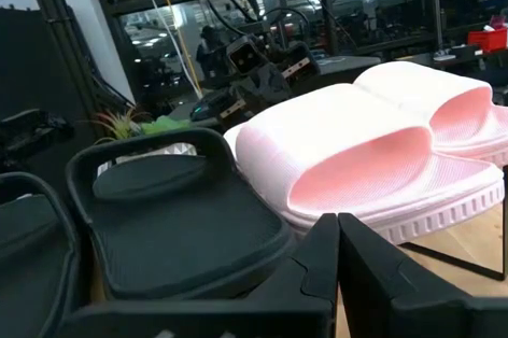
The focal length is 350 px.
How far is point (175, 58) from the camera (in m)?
3.64
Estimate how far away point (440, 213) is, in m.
0.14
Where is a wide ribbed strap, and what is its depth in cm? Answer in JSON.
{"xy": [333, 118], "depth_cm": 19.0}
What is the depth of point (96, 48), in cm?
325.2
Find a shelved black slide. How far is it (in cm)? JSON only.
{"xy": [194, 241], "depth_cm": 14.9}
